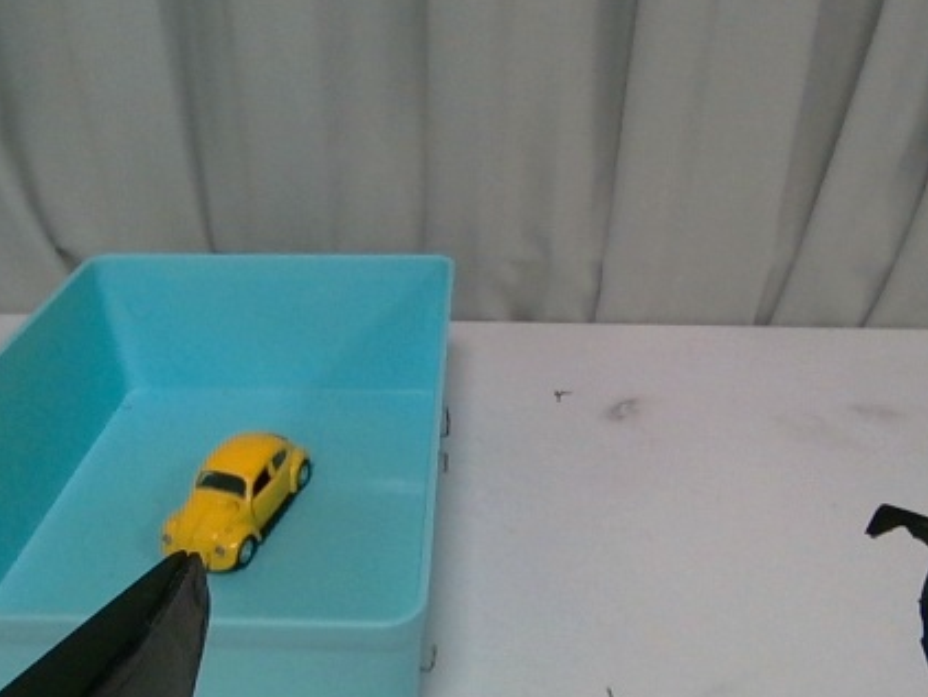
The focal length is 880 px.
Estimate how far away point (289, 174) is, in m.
0.60
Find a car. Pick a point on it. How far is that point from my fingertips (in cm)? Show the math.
Where the fingertips would meet: at (544, 558), depth ≈ 10.2 cm
Car: at (251, 476), depth ≈ 45.5 cm
Ahead = object depth - fingertip depth = 45.5 - 10.2 = 35.3 cm
Right of the fingertips ≈ -12.1 cm
Down from the fingertips ≈ 3.2 cm
Distance = √(ahead² + right² + down²) = √(35.3² + (-12.1)² + 3.2²) = 37.5 cm
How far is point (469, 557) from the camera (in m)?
0.47
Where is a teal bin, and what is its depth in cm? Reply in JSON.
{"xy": [25, 504], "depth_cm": 47.0}
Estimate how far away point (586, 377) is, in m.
0.65
